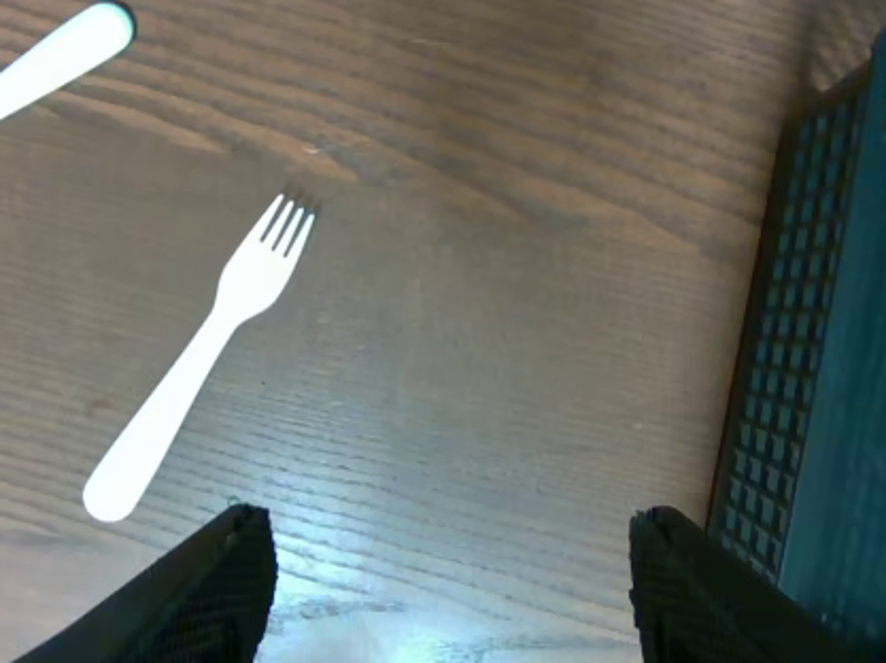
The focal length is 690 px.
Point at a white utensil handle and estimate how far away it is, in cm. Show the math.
Pixel: (113, 489)
Opposite edges: (95, 517), (224, 323)
Apparent span = sqrt((224 - 95)**2 + (517 - 323)**2) = 233 px
Real span ~ 10.2 cm
Depth = focal length * real span / apparent span = 690 * 10.2 / 233 = 30.2 cm
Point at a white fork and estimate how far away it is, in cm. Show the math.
Pixel: (260, 266)
Opposite edges: (94, 517), (303, 204)
Apparent span = sqrt((303 - 94)**2 + (517 - 204)**2) = 376 px
Real span ~ 16.5 cm
Depth = focal length * real span / apparent span = 690 * 16.5 / 376 = 30.3 cm
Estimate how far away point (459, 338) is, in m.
0.314
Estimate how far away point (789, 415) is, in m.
0.262
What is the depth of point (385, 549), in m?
0.310
